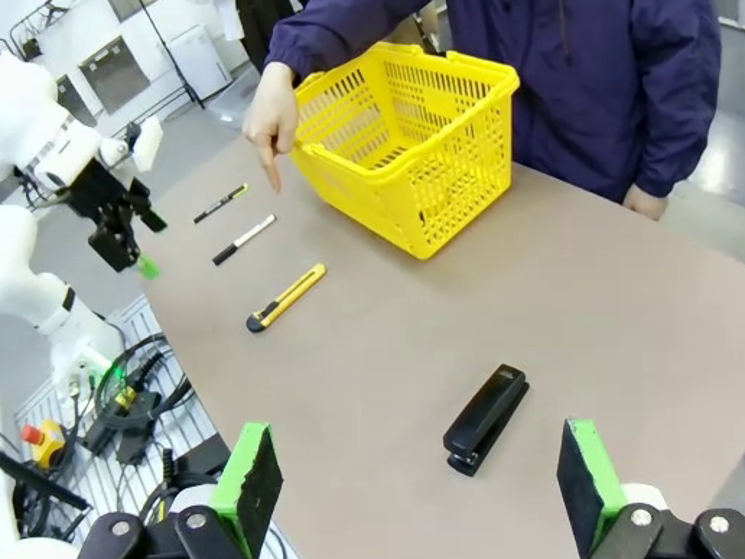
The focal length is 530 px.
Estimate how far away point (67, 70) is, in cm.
326.8
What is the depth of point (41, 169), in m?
0.457
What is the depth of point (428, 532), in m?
0.477
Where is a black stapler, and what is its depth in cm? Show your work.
Position in the image: (487, 415)
Edges: (452, 465), (515, 368)
Span in the image = √((515 − 452)² + (465 − 368)²) = 116 px
Actual span ≈ 12.0 cm
Distance from the camera = focal length × actual span ÷ span in the image = 530 × 12.0 ÷ 116 = 54.8 cm
